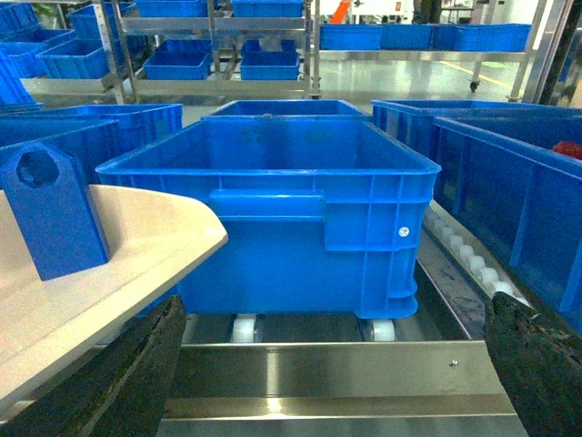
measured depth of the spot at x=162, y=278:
24.9cm
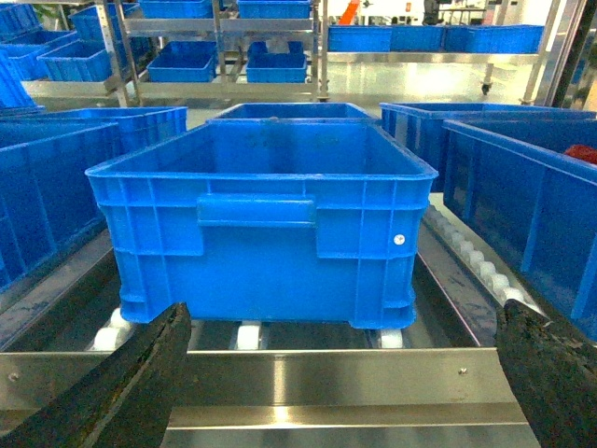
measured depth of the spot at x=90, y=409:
6.5cm
